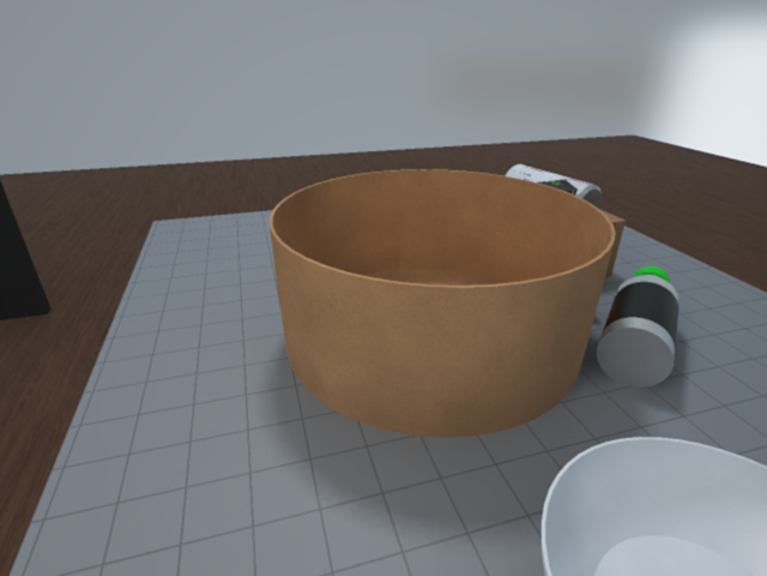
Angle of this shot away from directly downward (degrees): 62
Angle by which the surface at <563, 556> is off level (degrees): 51
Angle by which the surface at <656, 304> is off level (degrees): 13
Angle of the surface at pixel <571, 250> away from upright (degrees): 1
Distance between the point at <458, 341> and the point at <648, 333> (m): 0.145
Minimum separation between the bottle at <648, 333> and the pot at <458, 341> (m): 0.007
